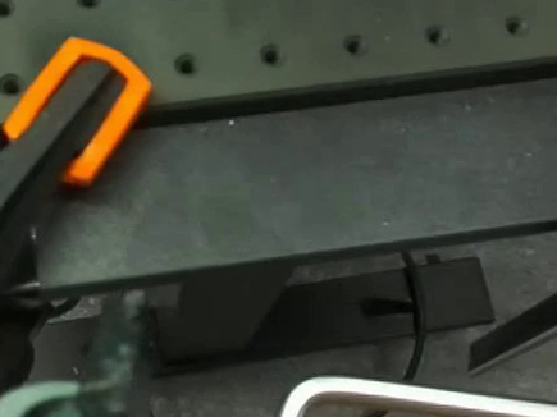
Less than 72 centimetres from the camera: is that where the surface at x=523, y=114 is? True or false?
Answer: True
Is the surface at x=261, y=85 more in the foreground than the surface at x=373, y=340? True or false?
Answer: True
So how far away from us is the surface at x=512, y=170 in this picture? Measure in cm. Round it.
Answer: 29 centimetres
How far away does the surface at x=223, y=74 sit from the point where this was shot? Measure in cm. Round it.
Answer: 27 centimetres
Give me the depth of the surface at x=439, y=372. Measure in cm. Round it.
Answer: 101 centimetres
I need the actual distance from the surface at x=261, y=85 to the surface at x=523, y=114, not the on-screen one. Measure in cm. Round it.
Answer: 8 centimetres
